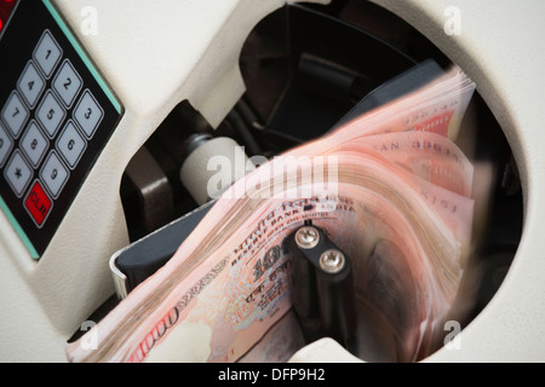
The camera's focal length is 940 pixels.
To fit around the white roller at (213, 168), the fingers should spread 2 cm.
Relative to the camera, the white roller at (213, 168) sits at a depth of 29 cm.
